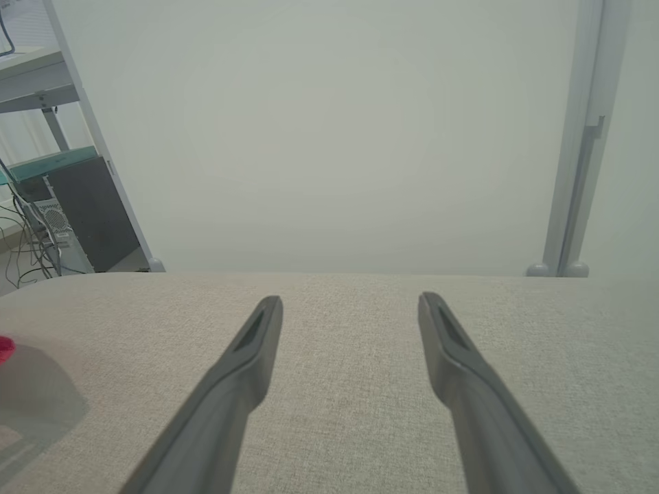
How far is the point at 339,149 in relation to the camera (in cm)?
68.0

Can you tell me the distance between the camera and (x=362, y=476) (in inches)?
7.36

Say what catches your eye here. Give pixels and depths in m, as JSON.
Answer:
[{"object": "grey fabric-covered table", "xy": [524, 356], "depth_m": 0.258}]

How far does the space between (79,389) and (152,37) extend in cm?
68.4

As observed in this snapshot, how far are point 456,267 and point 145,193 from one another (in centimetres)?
76.8

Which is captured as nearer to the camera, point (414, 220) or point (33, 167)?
point (414, 220)

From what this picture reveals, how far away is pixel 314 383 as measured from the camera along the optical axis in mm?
259

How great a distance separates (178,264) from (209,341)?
0.681 m

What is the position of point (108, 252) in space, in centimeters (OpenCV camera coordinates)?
(-105.5, 3.0, 165.2)

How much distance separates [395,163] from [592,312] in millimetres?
436

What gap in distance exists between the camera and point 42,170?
4.383 ft

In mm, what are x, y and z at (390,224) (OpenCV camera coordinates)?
(127, -48, 711)

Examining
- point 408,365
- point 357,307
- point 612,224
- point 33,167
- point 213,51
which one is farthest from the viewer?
point 33,167

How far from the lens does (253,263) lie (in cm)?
86.2

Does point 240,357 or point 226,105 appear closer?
point 240,357

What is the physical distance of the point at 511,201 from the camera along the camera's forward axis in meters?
0.623

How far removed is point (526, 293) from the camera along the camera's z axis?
351 millimetres

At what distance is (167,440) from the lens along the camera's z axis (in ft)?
0.195
